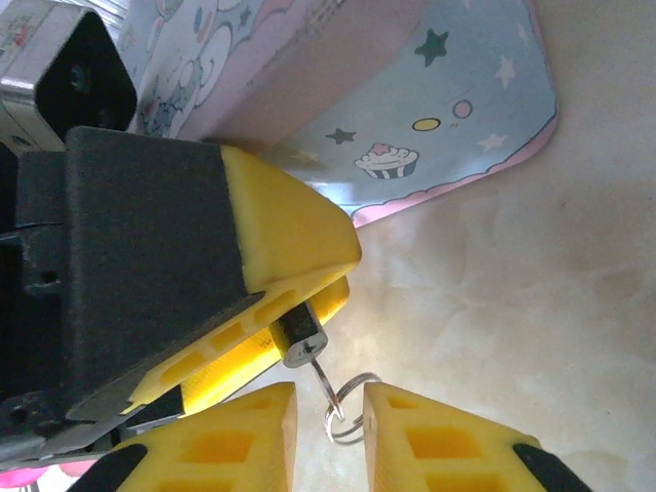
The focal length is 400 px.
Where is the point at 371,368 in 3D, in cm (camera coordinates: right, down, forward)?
(1.5, 4.1, 14.0)

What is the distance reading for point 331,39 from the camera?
0.07 metres

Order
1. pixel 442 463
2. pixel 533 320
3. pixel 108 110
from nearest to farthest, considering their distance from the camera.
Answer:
pixel 442 463 < pixel 533 320 < pixel 108 110

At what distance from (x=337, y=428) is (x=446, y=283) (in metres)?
0.07

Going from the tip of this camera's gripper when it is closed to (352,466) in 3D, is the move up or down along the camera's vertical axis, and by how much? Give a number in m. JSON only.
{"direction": "down", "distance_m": 0.040}

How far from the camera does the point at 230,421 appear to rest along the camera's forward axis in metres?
0.07

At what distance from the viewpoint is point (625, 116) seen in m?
0.10

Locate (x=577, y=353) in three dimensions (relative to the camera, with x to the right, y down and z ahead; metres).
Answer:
(0.059, 0.024, 0.095)

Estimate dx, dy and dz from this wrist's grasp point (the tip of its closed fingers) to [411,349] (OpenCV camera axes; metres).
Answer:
(0.026, -0.004, 0.036)

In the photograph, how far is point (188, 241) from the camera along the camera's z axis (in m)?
0.07

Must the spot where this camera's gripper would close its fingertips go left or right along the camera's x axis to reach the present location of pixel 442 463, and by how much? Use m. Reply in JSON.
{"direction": "right", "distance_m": 0.016}

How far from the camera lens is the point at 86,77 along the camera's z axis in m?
0.12

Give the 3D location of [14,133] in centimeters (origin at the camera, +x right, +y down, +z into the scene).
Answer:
(-9.0, -3.3, 11.5)

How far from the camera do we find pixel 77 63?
4.41 inches

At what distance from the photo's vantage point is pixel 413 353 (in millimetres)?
129

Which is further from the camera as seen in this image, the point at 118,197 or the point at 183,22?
the point at 183,22

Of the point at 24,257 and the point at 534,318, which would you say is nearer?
the point at 24,257

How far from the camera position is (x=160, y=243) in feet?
0.24

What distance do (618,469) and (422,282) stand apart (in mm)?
66

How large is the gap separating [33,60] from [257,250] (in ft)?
0.28

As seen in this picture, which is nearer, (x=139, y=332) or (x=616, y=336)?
(x=139, y=332)

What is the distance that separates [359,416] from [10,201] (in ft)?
0.38

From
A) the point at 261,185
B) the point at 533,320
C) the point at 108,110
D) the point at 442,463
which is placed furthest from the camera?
the point at 108,110

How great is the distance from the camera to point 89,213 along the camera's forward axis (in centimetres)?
7.1

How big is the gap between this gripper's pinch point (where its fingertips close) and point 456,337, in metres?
0.05

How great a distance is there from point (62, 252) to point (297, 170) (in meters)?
0.06

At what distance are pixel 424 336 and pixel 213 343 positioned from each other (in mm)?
71
